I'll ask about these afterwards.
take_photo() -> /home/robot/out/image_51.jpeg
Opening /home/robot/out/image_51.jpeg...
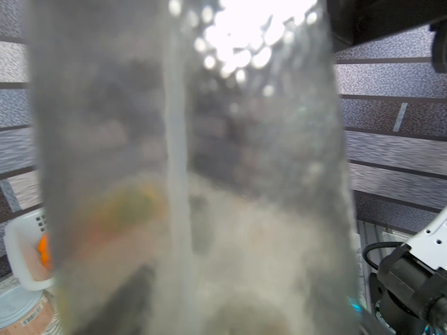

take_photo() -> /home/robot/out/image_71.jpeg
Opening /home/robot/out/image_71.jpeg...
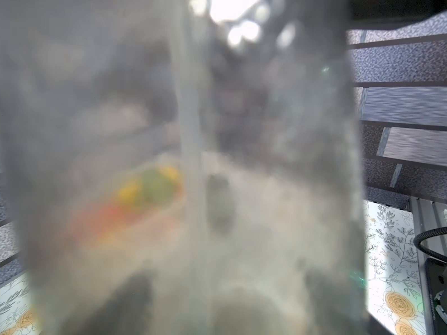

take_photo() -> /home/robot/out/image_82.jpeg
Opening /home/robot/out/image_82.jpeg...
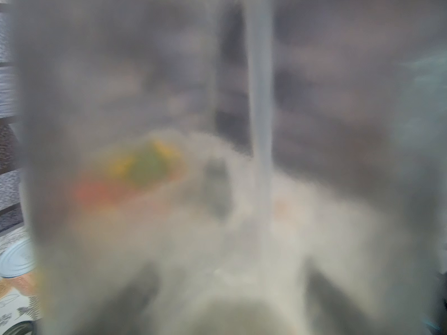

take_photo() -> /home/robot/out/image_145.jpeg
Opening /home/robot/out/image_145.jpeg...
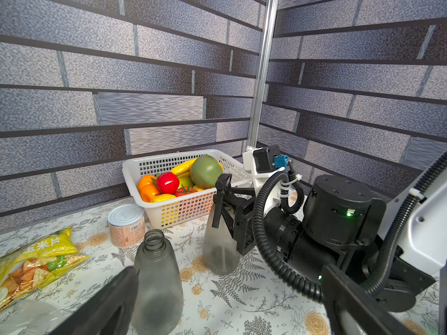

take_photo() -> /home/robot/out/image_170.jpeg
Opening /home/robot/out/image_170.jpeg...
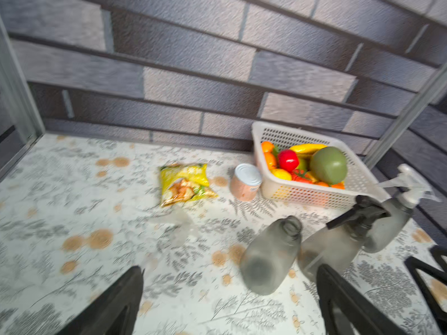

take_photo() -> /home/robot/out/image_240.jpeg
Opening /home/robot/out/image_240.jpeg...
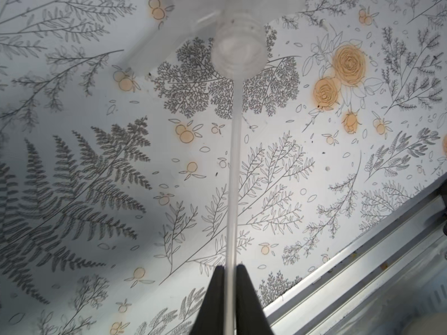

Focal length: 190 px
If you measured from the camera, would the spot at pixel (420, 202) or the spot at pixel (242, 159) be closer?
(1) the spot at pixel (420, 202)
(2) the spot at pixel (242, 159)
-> (2) the spot at pixel (242, 159)
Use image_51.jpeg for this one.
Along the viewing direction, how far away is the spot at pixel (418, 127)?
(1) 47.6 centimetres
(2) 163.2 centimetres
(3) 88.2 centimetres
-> (1) 47.6 centimetres
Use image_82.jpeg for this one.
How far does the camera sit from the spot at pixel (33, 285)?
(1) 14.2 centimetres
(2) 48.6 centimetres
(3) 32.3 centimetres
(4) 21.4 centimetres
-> (3) 32.3 centimetres
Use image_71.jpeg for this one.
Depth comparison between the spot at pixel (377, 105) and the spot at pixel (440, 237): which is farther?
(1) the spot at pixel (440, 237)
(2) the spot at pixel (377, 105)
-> (2) the spot at pixel (377, 105)
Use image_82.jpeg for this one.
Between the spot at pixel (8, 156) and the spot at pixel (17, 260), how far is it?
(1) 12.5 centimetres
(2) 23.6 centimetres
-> (2) 23.6 centimetres
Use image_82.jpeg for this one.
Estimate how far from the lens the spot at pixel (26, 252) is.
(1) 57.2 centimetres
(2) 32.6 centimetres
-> (2) 32.6 centimetres
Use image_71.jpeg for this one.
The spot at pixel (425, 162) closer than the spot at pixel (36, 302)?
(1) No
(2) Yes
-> (1) No
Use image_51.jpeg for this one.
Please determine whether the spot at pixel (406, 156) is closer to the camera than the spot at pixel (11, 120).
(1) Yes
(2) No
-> (2) No
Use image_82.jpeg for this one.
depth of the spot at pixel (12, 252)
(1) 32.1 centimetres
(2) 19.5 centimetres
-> (1) 32.1 centimetres
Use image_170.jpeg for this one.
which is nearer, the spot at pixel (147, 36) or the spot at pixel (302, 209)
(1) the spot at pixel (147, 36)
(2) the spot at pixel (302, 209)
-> (1) the spot at pixel (147, 36)
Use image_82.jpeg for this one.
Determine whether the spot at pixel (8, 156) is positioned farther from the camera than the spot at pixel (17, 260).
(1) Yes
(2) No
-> (1) Yes
